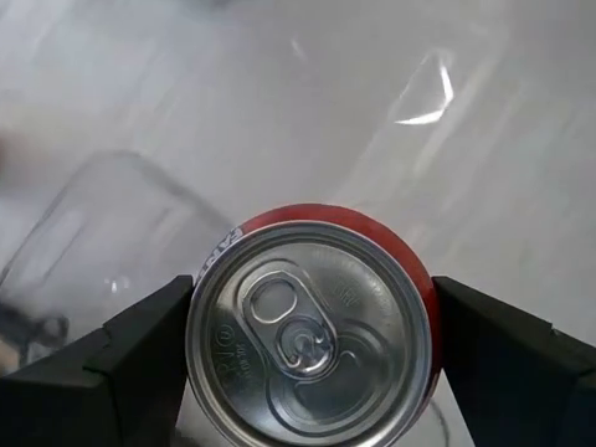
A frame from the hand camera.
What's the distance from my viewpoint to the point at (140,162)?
34.6 cm.
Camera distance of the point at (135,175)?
34.6 cm.
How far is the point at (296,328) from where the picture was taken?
9.2 cm.
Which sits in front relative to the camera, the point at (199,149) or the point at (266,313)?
The point at (266,313).
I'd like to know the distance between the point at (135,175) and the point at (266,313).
29.4 cm.
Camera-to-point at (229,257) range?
9.1 cm.
